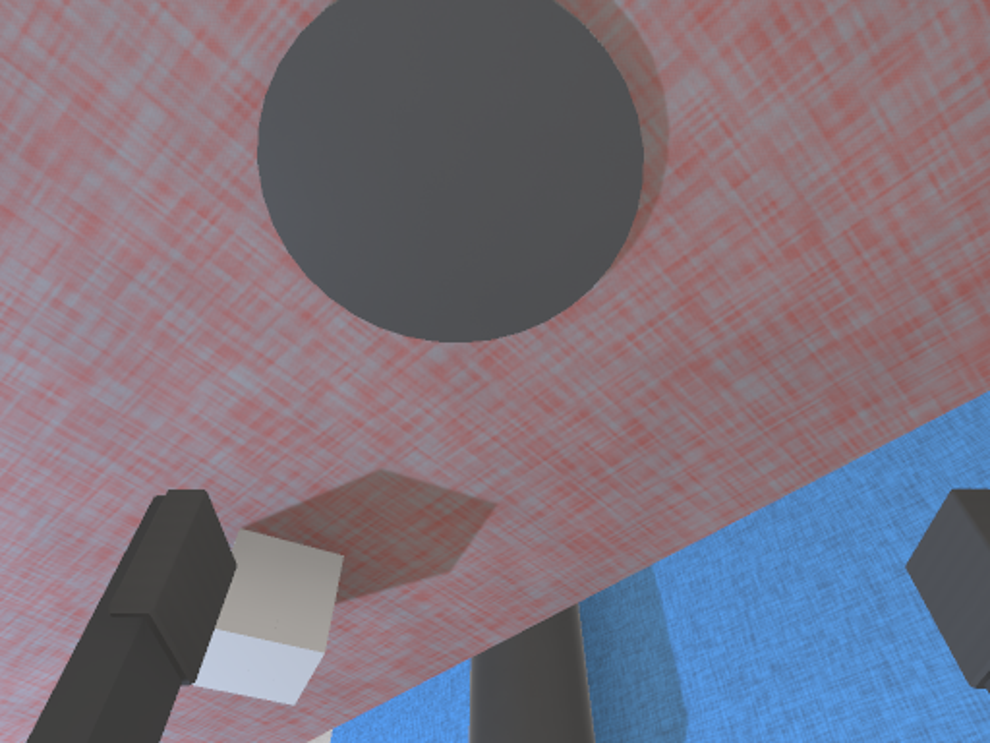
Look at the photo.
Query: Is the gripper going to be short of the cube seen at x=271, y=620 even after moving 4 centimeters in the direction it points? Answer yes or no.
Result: yes
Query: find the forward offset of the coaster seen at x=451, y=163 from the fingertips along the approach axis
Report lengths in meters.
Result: 0.096 meters or so.
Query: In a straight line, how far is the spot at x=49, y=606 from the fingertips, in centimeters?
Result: approx 28.1 centimeters
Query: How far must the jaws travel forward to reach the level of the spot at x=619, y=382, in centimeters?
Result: Roughly 10.1 centimeters.
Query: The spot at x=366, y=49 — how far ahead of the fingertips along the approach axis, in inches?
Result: Still 3.8 inches.
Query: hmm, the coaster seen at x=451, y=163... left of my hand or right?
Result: Hmm, left.
